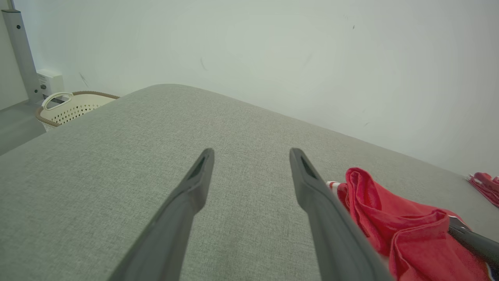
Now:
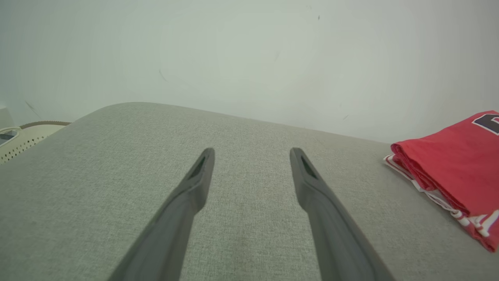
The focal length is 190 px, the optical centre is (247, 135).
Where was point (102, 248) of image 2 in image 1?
[166, 183]
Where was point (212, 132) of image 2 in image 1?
[244, 119]
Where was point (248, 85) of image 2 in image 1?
[276, 84]
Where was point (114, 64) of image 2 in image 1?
[162, 50]
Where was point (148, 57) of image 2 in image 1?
[193, 48]
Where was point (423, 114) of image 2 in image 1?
[438, 136]
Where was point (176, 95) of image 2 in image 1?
[210, 85]
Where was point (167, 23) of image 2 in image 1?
[215, 20]
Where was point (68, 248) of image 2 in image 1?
[142, 179]
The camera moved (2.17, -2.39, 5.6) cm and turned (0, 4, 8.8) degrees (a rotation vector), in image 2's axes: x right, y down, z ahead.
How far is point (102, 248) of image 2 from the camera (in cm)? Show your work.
Match in image 1: (166, 183)
Lens distortion: too large to triangulate
Depth by eye: about 14.6 cm
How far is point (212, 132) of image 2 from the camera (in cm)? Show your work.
Match in image 1: (244, 119)
Lens distortion: small
Without the rotation = (244, 119) rotated by (0, -4, -8.8) degrees = (228, 121)
Disparity in x = 228 - 212 = 16 px
Pixels from centre = 228 - 247 = -19 px
Depth = (focal length * move right - pixels from centre * move ahead) / disparity = (190 * 2.17 - (-19) * 5.6) / 16 = (412.3 - (-106.4)) / 16 = 518.7 / 16 = 32.4 cm
